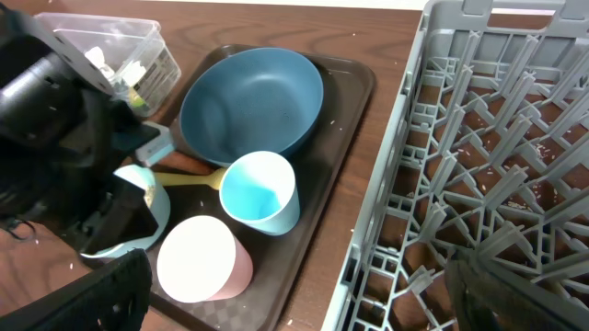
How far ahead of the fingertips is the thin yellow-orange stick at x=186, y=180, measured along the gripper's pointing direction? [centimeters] ~29.0 cm.
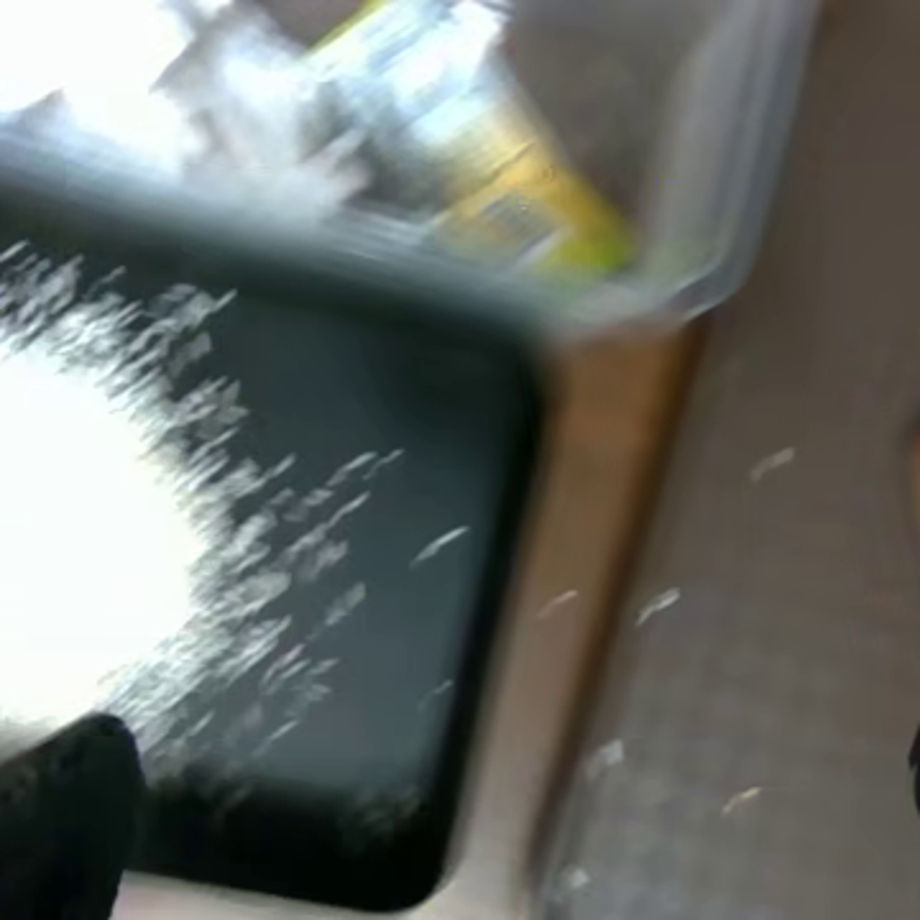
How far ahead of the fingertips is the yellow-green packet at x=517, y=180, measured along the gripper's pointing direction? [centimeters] ~23.0 cm.
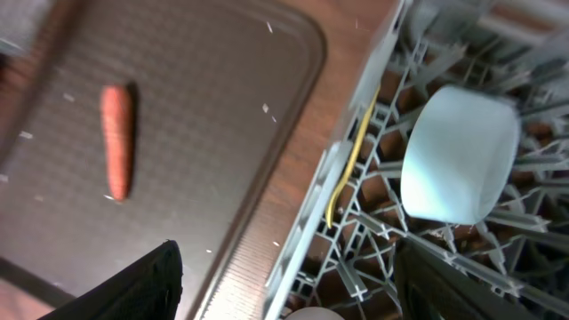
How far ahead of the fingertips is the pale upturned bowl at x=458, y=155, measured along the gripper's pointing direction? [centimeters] ~11.3 cm.
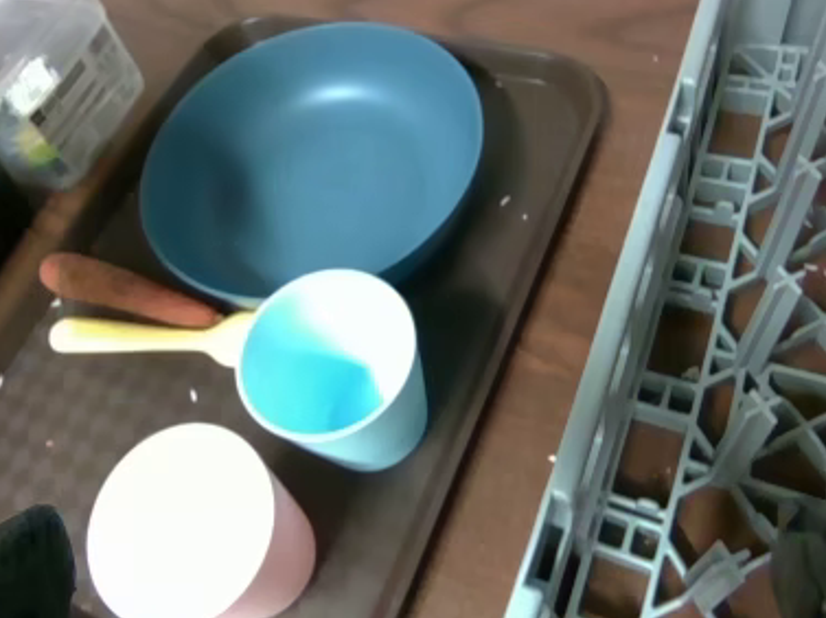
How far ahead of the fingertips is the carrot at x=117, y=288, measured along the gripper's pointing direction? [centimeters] ~30.7 cm.
